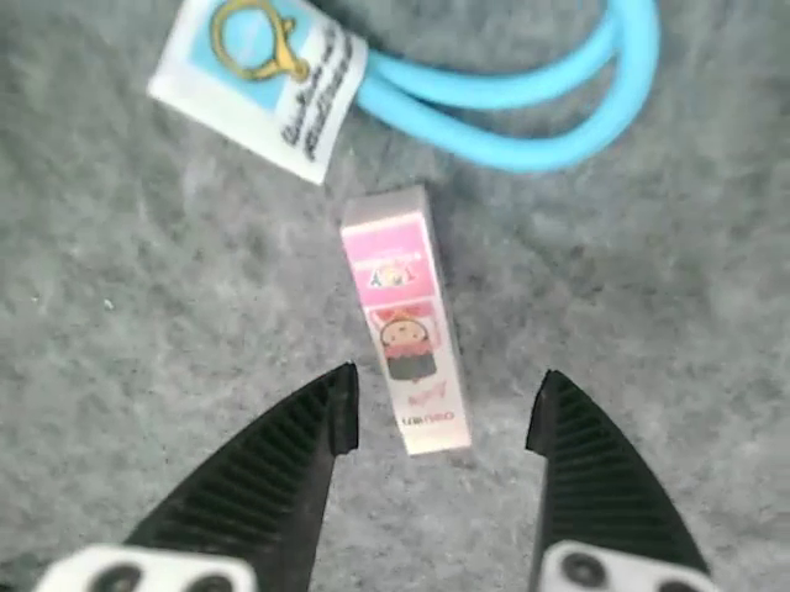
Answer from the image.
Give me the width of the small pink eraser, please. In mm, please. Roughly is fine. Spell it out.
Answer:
Sixteen millimetres.
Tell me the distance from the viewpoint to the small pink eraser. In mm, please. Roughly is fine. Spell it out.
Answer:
One hundred millimetres.
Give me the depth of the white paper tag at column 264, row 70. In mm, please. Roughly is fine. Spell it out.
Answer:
Eighty-nine millimetres.
